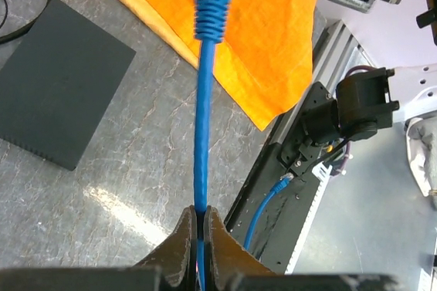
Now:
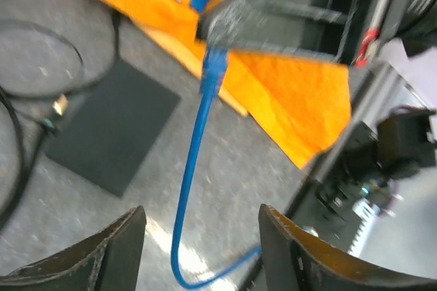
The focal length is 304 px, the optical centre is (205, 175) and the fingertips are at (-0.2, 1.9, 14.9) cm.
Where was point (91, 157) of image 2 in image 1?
[31, 124]
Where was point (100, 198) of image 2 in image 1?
[47, 172]
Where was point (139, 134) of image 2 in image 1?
[89, 96]
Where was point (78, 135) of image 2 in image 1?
[11, 97]
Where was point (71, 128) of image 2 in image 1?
[0, 88]
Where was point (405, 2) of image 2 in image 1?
out of view
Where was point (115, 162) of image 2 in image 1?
[62, 129]
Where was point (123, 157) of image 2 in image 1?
[72, 123]
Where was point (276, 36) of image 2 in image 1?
out of view
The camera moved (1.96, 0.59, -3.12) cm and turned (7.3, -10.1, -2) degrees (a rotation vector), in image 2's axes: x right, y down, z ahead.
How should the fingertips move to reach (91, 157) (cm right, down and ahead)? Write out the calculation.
Match in image 1: (31, 124)
Lens distortion: small
Without the rotation = (31, 124) rotated by (-7.3, 10.1, 2) degrees = (99, 161)
Parallax in x = 99 - 91 = 8 px, too small to triangulate
Depth by eye ≈ 34.7 cm
Right of the camera = (x - centre x) · depth / focal length = (91 - 205) · 34.7 / 304 = -13.0 cm
Down from the camera = (y - centre y) · depth / focal length = (157 - 175) · 34.7 / 304 = -2.1 cm
From the fingertips = (right, down, depth) - fingertips = (-13.0, -2.1, 34.7) - (-0.2, 1.9, 14.9) = (-12.8, -4.0, 19.8) cm
Between the fingers? no
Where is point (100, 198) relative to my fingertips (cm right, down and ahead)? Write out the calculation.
Match in image 1: (47, 172)
Lens distortion: small, but the point shifts too little to triangulate reliably
Depth by eye ≈ 36.2 cm
Right of the camera = (x - centre x) · depth / focal length = (100 - 205) · 36.2 / 304 = -12.5 cm
Down from the camera = (y - centre y) · depth / focal length = (198 - 175) · 36.2 / 304 = 2.7 cm
From the fingertips = (right, down, depth) - fingertips = (-12.5, 2.7, 36.2) - (-0.2, 1.9, 14.9) = (-12.3, 0.8, 21.3) cm
Between the fingers? no
